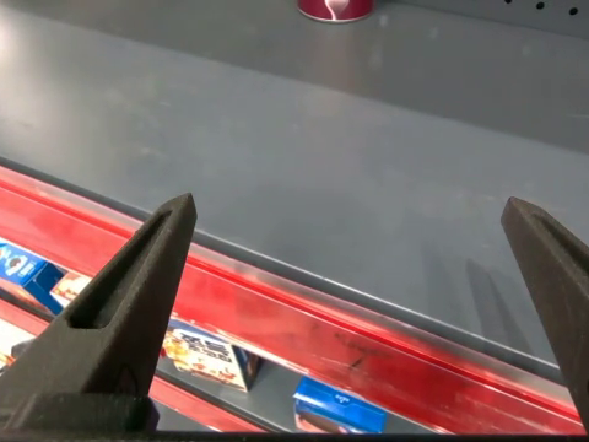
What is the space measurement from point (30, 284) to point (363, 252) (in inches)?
21.95

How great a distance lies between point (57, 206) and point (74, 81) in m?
0.097

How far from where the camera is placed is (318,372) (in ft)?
0.565

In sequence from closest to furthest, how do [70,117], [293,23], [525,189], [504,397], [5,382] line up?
1. [5,382]
2. [504,397]
3. [525,189]
4. [70,117]
5. [293,23]

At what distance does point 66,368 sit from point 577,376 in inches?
4.01

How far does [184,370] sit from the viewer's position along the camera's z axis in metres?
0.513

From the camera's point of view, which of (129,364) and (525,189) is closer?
(129,364)

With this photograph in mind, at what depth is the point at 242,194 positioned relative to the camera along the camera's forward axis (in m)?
0.189

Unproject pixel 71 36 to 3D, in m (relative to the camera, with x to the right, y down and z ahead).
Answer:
(-0.152, -0.127, 0.286)

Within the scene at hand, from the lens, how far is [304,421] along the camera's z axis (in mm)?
433

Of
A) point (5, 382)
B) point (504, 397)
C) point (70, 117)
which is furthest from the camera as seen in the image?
point (70, 117)

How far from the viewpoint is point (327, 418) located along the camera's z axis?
1.323 feet

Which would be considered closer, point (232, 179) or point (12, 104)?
point (232, 179)

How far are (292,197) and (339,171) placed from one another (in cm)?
2.8

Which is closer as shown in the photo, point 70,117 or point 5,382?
point 5,382

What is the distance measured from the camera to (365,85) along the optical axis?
241mm

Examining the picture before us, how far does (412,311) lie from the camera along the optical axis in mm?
148

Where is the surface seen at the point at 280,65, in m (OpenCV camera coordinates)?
(-0.009, -0.099, 0.257)

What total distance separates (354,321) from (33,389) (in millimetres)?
107

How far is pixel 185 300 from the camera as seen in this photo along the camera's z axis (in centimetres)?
18.8

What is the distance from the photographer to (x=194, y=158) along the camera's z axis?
205 millimetres

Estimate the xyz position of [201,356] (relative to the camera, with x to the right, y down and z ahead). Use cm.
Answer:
(-10.2, 15.0, 45.4)

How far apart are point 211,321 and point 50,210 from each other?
0.303 feet
